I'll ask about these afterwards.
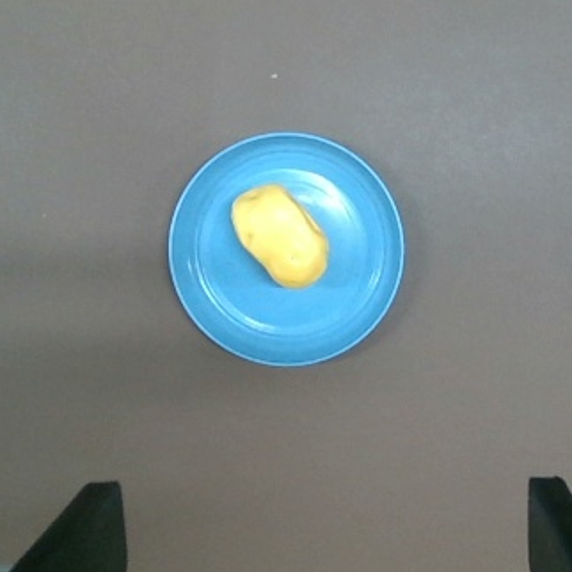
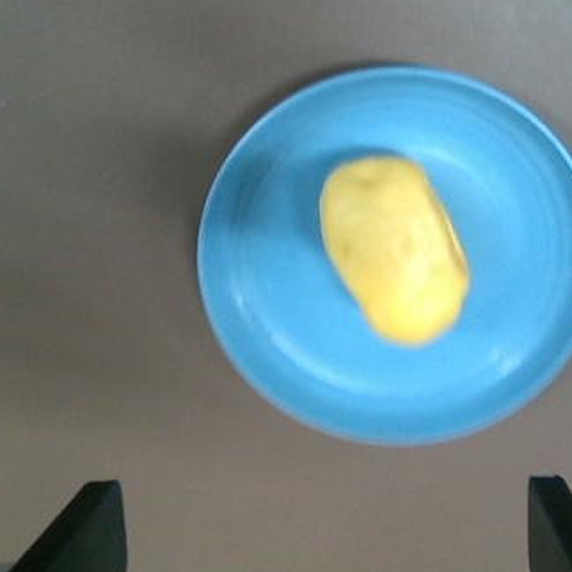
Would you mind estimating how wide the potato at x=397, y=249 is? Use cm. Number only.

5.6

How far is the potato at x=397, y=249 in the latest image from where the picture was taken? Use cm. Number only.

30.2

